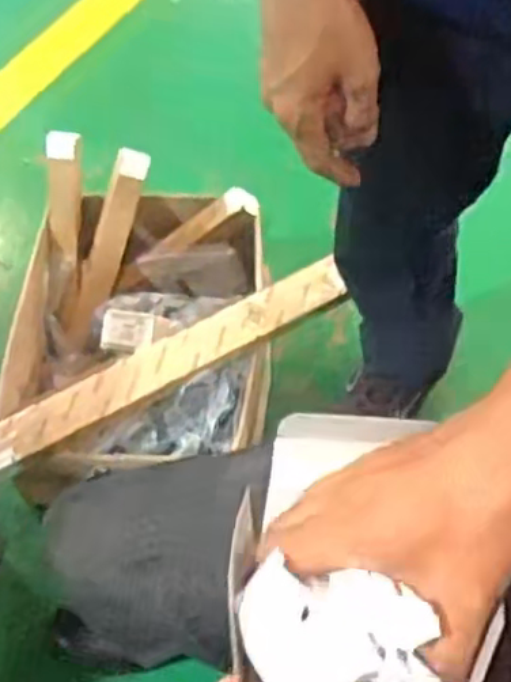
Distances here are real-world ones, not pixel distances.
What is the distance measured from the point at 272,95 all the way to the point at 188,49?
1297 millimetres

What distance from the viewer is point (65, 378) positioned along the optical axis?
1.226 metres

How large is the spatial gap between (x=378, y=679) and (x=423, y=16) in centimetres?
42.5

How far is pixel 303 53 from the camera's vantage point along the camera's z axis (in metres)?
0.507

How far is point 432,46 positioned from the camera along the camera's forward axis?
0.595 metres

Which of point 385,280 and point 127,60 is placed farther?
point 127,60

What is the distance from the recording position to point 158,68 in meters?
1.721

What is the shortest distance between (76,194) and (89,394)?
338 millimetres

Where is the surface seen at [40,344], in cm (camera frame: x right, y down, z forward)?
(-30.7, 0.5, 120.6)

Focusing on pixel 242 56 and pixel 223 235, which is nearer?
pixel 223 235

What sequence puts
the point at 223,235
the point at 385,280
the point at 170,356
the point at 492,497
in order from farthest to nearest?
the point at 223,235, the point at 170,356, the point at 385,280, the point at 492,497

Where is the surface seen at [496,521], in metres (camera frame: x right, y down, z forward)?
(0.099, 0.074, 0.351)

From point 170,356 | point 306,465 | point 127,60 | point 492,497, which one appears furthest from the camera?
point 127,60

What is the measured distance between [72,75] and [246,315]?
2.822ft

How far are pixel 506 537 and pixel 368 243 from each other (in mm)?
560

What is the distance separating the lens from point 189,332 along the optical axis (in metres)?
1.081

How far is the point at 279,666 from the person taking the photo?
0.375 metres

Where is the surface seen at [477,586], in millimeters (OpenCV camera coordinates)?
(92, 101, 355)

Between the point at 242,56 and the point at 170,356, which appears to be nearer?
the point at 170,356

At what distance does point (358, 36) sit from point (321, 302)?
2.005 ft

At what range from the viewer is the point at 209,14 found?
1734 mm

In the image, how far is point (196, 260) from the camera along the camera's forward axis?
124.4cm

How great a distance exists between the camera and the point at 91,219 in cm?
127.0
